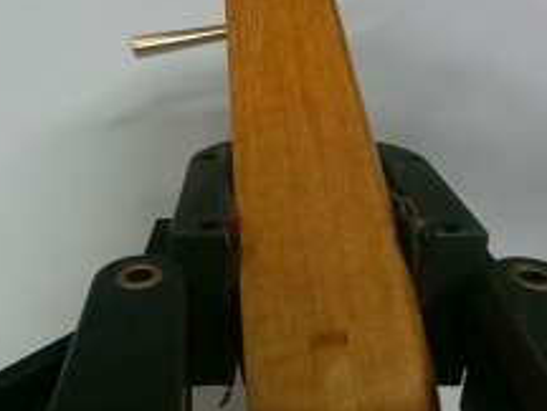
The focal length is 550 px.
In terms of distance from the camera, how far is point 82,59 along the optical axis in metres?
0.265

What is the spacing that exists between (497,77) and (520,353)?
0.246 m

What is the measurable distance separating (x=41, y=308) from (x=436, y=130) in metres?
0.183

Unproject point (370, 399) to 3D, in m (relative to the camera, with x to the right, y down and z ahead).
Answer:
(0.011, 0.022, 0.064)

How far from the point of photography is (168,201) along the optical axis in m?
0.221

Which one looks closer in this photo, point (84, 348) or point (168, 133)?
point (84, 348)

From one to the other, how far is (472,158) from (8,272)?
0.643 ft

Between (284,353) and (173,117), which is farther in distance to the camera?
(173,117)

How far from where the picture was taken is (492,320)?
0.071 metres

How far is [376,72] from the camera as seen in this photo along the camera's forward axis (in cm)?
27.6

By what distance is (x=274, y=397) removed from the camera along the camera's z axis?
6.4 cm

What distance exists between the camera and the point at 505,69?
284 millimetres

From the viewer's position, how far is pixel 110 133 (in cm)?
23.9

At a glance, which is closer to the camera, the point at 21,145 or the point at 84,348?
the point at 84,348

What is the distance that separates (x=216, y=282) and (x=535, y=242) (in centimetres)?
18.4

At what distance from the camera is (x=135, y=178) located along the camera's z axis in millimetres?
226

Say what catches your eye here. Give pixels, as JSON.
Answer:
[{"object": "thin brass-coloured pin", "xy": [178, 36]}]

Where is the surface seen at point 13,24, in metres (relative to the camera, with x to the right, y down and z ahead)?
(-0.136, -0.095, 0.278)
